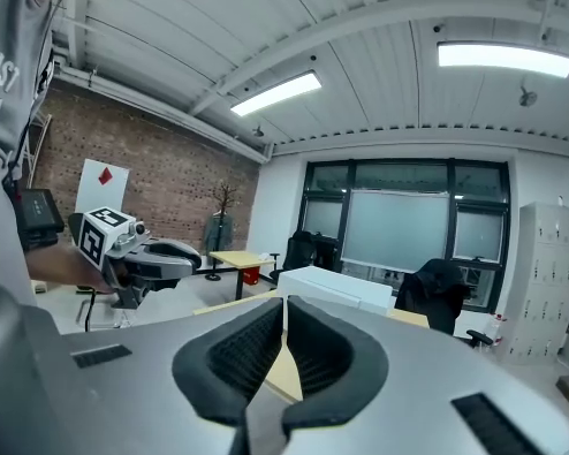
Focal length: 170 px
1. Give me the depth of the point at 393,270. In m, please.
2.5
2. Tell me: the microwave at 335,288 or the table at 409,317, which is nearer the camera?
microwave
3. quick check: the point at 141,100 or the point at 415,168 closer to cam?
point at 141,100
4. Give me the range from the camera to the point at 250,235. In m, please.
4.0
5. In terms of depth, which comes first from the camera: the point at 346,290 or the point at 434,188?
point at 346,290
6. How far is the table at 409,317 located from the microwave at 335,288 in m?
0.8
7. From where this photo was taken, how far away is the point at 427,242 in m?
2.2
